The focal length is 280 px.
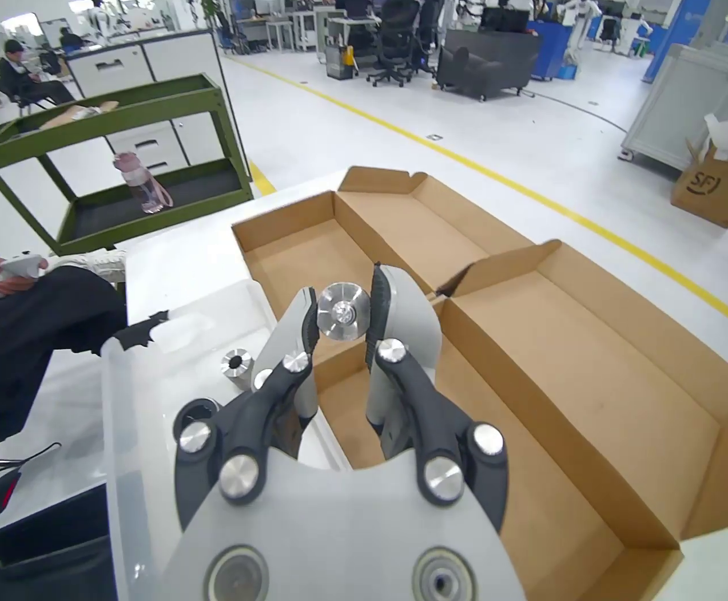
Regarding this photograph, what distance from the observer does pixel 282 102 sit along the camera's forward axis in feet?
9.539

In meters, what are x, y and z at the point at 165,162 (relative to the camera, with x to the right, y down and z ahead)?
(-1.287, -0.892, 1.626)

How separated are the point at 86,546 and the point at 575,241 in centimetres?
203.5

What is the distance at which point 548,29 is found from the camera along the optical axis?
8.258 feet

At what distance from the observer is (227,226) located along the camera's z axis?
0.585 metres

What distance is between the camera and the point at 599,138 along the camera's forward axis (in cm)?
209.8

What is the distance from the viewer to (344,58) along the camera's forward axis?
3403 mm

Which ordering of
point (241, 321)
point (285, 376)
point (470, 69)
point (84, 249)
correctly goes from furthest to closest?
point (470, 69)
point (84, 249)
point (241, 321)
point (285, 376)

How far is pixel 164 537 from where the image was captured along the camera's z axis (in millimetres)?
272

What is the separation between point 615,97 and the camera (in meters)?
2.762

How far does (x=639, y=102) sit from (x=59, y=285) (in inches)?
188.69

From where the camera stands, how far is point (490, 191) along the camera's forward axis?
1664 mm

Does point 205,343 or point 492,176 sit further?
point 492,176

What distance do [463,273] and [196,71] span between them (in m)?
1.916

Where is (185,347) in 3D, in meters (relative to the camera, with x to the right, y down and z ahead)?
(-0.253, 0.066, 0.373)

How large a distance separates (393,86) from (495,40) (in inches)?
52.40

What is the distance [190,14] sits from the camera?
3.910 m

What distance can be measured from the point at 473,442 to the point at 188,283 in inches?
21.86

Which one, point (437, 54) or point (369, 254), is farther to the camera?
point (437, 54)

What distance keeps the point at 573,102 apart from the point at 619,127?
65.7cm

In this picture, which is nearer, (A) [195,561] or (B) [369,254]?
(A) [195,561]

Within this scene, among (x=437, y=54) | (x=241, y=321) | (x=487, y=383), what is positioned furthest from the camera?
(x=437, y=54)

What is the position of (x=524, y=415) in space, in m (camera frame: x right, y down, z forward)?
(0.188, 0.136, 0.325)
